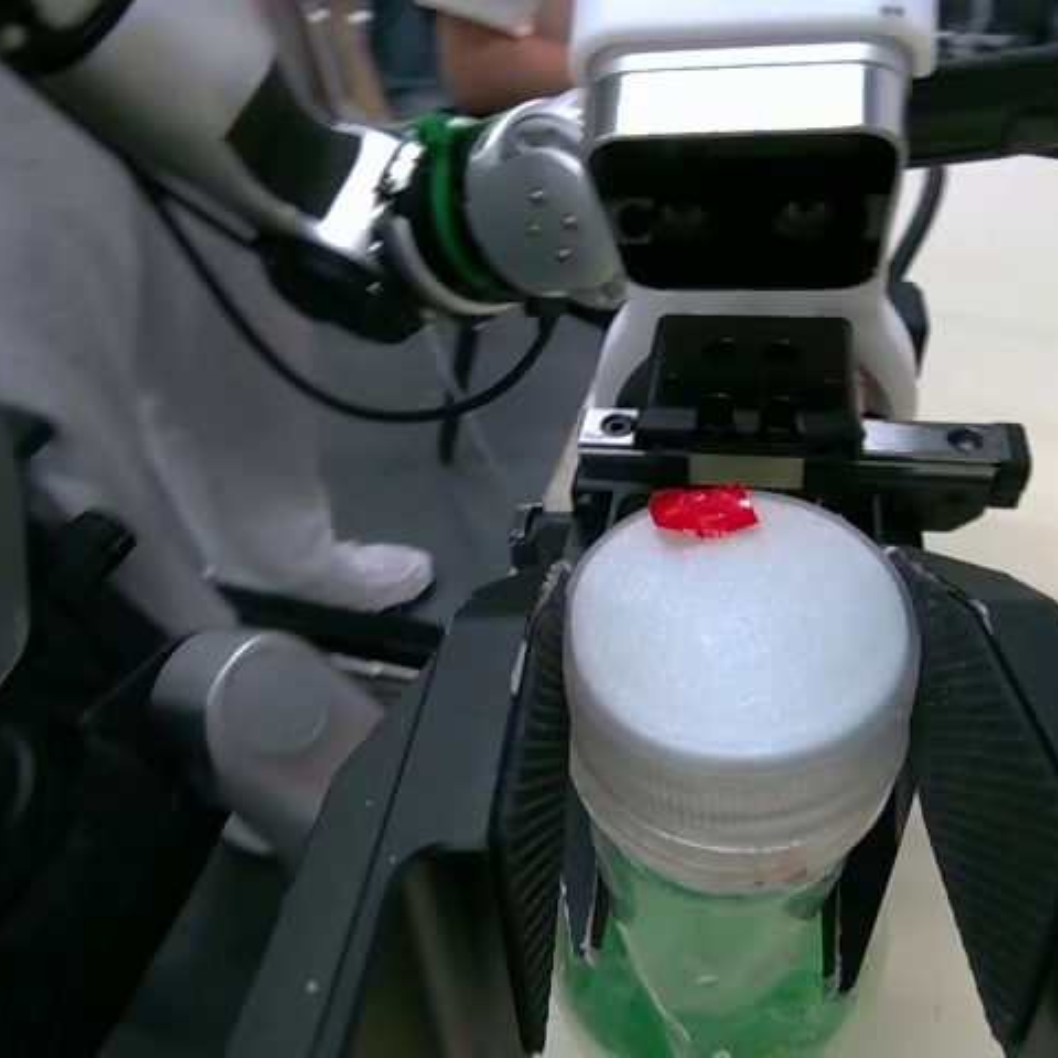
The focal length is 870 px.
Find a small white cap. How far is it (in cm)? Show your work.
Pixel: (743, 666)
Edges: (733, 535), (756, 889)
Size in the image = √((756 - 733)² + (889 - 535)²) = 355 px
True size ≈ 3.8 cm
Distance = focal length × true size / size in the image = 870 × 3.8 / 355 = 9.3 cm
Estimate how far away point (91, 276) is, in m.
0.70
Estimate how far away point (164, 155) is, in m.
0.27
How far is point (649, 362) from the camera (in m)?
0.14
